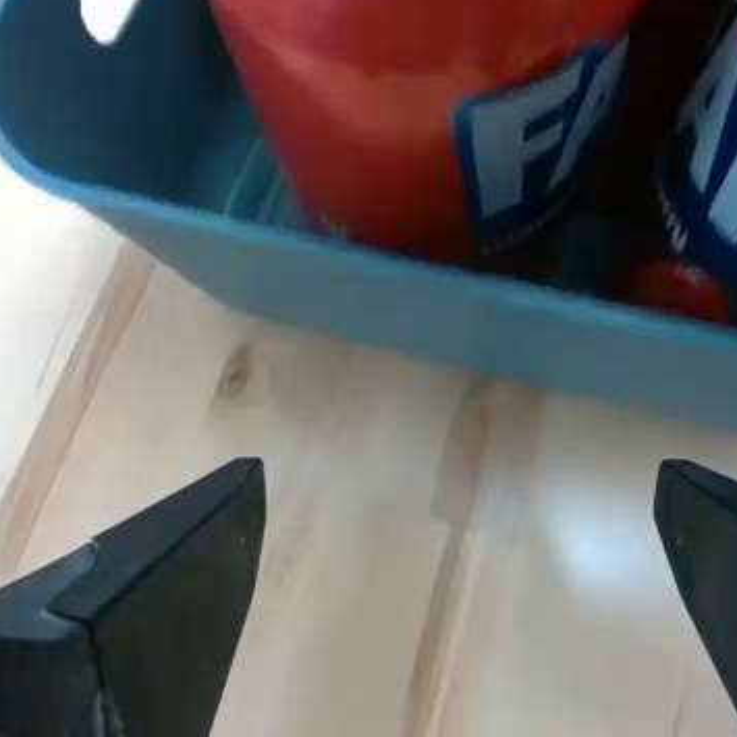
> Could you tell me the side and height adjustment to line the gripper up with the red can at column 434, row 92 (millimeters)?
Needs 6mm to the left and 60mm up to point at the red can at column 434, row 92.
> Could you tell me the side and height adjustment to line the gripper up with the teal bin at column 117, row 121 (millimeters)?
Needs 75mm to the left and 57mm up to point at the teal bin.
> Give me the depth of the red can at column 434, row 92. In millimeters, please.
It's about 91mm away.
> Along the approach direction, how far must the gripper still advance to reach the teal bin (millimeters)?
The teal bin: 64mm.
